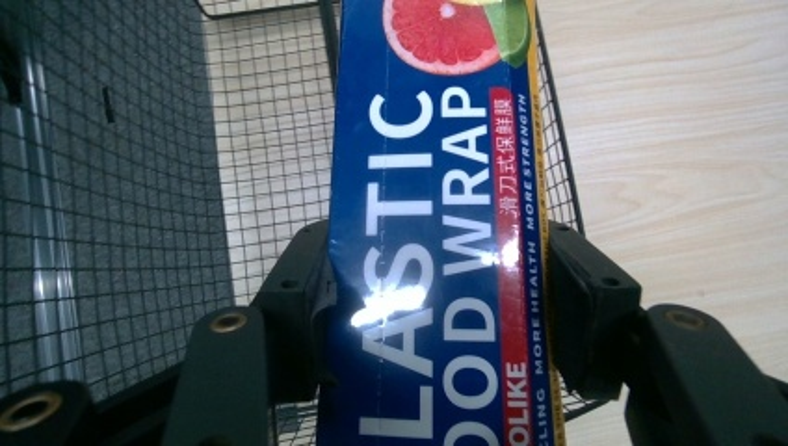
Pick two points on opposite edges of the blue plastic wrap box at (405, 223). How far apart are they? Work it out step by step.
Real size ≈ 4.4 cm
Opposite edges: (329, 223), (538, 223)
Size in pixels = 538 - 329 = 209 px
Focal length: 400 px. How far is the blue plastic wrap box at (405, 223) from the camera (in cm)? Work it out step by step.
Depth = focal length * real size / size in pixels = 400 * 4.4 / 209 = 8.4 cm
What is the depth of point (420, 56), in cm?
9.5
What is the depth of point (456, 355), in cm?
7.8
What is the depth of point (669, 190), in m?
0.366
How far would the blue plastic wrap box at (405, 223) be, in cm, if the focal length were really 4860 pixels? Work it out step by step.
Depth = focal length * real size / size in pixels = 4860 * 4.4 / 209 = 102.3 cm
